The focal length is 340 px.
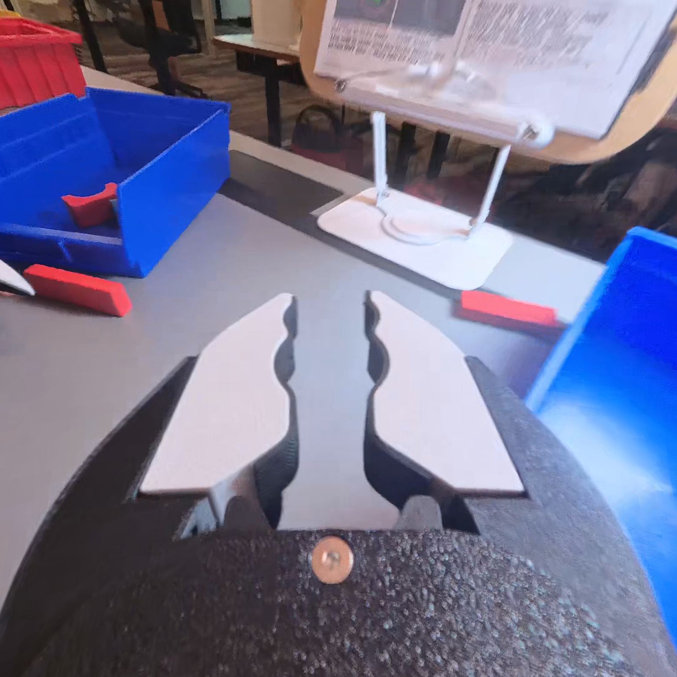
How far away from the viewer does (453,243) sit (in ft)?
1.44

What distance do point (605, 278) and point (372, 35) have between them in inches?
11.97

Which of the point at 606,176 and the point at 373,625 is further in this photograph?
the point at 606,176

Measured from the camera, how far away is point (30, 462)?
22.4cm

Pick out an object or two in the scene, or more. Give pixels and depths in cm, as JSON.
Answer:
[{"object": "red arch block", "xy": [91, 204], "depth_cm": 38.7}, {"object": "white document stand", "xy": [432, 237], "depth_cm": 43.5}, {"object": "blue bin", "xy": [170, 184], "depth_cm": 35.2}]

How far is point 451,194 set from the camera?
1.64 metres

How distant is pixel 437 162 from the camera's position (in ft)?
6.04

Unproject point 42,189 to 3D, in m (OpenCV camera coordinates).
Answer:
(-0.371, -0.189, 0.411)

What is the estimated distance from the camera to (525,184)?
86.71 inches

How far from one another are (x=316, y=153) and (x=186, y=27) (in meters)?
1.96

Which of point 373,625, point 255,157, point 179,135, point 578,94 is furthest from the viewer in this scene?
point 255,157

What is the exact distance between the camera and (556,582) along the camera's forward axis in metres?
0.05

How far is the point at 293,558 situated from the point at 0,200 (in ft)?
1.72

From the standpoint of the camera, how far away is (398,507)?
0.08 metres

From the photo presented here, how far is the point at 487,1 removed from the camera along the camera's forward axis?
0.27 metres

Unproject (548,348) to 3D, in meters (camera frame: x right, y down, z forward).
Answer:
(0.198, 0.007, 0.330)

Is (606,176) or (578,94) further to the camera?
(606,176)

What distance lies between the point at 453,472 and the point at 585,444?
0.855 ft
